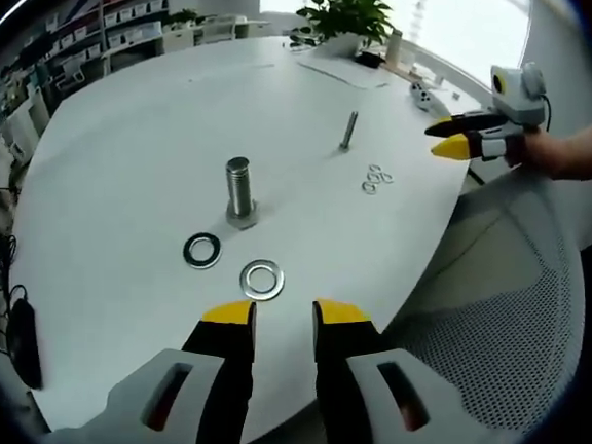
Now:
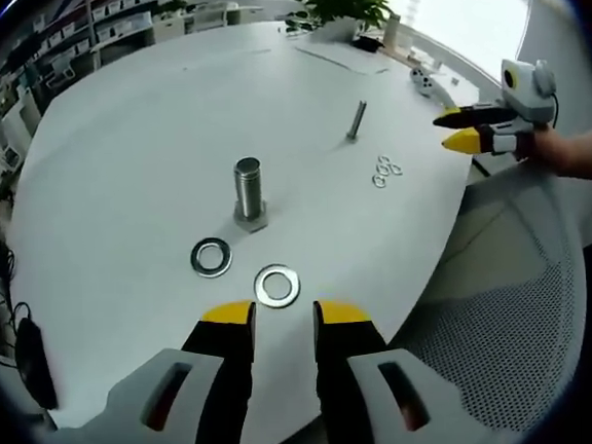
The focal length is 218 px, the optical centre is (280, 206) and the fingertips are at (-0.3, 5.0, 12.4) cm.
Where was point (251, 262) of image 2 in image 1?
[239, 257]
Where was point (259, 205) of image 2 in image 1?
[249, 202]
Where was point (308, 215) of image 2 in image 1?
[297, 216]
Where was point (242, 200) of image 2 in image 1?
[233, 198]
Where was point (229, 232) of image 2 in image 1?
[221, 229]
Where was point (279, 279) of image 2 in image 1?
[264, 274]
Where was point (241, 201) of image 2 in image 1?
[232, 200]
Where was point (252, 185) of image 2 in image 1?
[241, 182]
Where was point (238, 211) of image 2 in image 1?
[230, 209]
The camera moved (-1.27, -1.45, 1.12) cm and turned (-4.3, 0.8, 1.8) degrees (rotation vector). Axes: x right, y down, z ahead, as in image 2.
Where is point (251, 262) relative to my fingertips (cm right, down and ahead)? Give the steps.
In image 1: (239, 257)
Lens distortion: small
Without the rotation = (239, 257) rotated by (4.3, -0.8, -1.8) degrees = (238, 241)
Disparity in y = 241 - 262 = -21 px
Pixels from centre = 241 - 206 = 35 px
Depth = (focal length * move down - pixels from centre * move ahead) / disparity = (218 * (-1.45) - 35 * 1.12) / (-21) = (-316.1 - 39.2) / (-21) = -355.3 / (-21) = 16.9 cm
Right of the camera ≈ -2.4 cm
Down from the camera ≈ 4.5 cm
From the fingertips = (right, down, depth) - fingertips = (-2.4, 4.5, 16.9) - (-0.3, 5.0, 12.4) = (-2.1, -0.5, 4.5) cm
Between the fingers? no
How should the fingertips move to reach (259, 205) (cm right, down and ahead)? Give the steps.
In image 1: (249, 202)
Lens distortion: small
Without the rotation = (249, 202) rotated by (4.3, -0.8, -1.8) degrees = (245, 187)
Disparity in y = 187 - 205 = -18 px
Pixels from centre = 187 - 206 = -19 px
Depth = (focal length * move down - pixels from centre * move ahead) / disparity = (218 * (-1.45) - (-19) * 1.12) / (-18) = (-316.1 - (-21.28)) / (-18) = -294.82 / (-18) = 16.4 cm
Right of the camera = (x - centre x) * depth / focal length = (259 - 280) * 16.4 / 218 = -1.6 cm
Down from the camera = (y - centre y) * depth / focal length = (205 - 206) * 16.4 / 218 = -0.1 cm
From the fingertips = (right, down, depth) - fingertips = (-1.6, -0.1, 16.4) - (-0.3, 5.0, 12.4) = (-1.3, -5.1, 4.0) cm
Between the fingers? no
